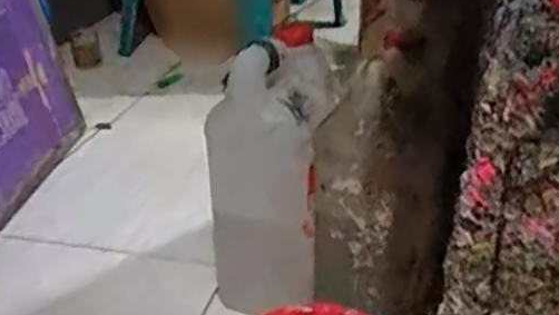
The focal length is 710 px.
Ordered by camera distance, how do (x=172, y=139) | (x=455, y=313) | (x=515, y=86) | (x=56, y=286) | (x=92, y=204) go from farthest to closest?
(x=172, y=139) → (x=92, y=204) → (x=56, y=286) → (x=455, y=313) → (x=515, y=86)

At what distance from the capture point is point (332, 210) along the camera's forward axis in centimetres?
75.9

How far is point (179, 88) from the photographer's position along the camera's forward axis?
1567 millimetres

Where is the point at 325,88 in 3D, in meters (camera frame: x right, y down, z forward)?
(0.052, -0.077, 0.794)

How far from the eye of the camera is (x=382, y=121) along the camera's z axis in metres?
0.690

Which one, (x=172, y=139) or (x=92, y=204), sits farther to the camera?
(x=172, y=139)

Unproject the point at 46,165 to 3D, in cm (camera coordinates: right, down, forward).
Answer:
(-37.9, 1.3, 115.7)

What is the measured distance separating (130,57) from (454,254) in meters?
1.363

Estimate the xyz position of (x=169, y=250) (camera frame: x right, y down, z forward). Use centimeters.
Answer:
(-15.3, 13.0, 98.9)

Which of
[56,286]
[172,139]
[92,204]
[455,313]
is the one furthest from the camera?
[172,139]

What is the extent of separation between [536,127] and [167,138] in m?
0.979

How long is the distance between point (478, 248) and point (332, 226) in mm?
359

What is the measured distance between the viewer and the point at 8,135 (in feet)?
3.476

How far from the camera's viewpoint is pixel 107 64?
5.405ft

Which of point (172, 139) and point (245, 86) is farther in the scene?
point (172, 139)

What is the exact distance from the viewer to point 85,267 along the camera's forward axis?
3.287ft

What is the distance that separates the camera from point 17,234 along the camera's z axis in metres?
1.019

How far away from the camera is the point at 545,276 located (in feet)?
1.325

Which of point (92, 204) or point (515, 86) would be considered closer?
point (515, 86)

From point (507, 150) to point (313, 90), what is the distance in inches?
16.49

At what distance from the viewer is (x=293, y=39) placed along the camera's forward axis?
2.738 feet

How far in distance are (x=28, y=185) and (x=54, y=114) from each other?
0.427ft

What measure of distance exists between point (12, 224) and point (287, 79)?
0.501 meters
